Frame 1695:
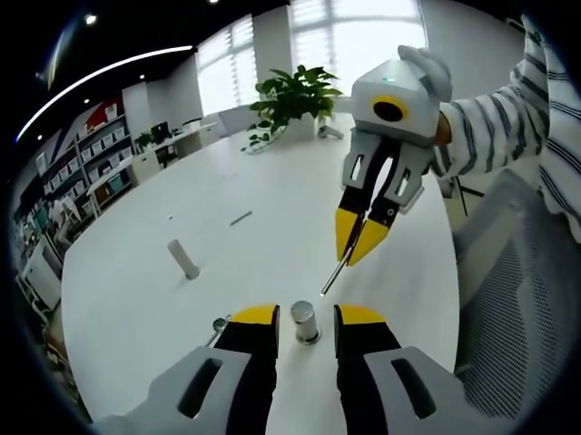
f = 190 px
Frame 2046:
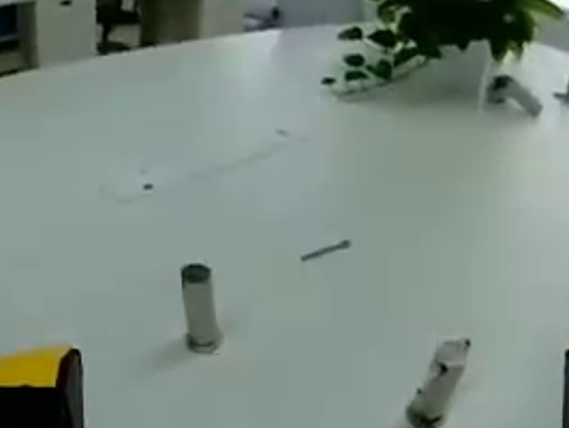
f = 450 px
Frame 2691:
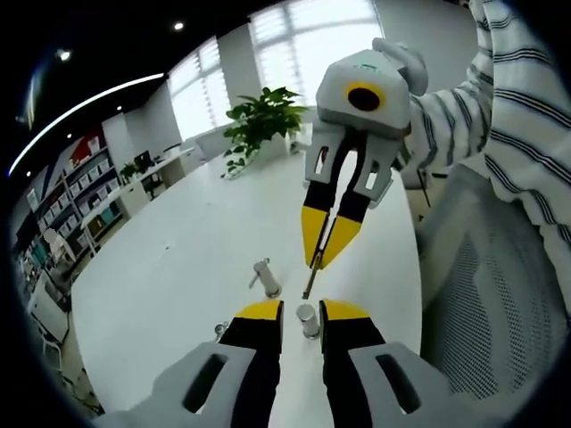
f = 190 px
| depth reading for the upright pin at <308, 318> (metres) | 0.175 |
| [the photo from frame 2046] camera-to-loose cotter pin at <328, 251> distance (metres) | 0.404 |
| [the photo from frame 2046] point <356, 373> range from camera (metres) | 0.293 |
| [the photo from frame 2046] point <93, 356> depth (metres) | 0.285 |
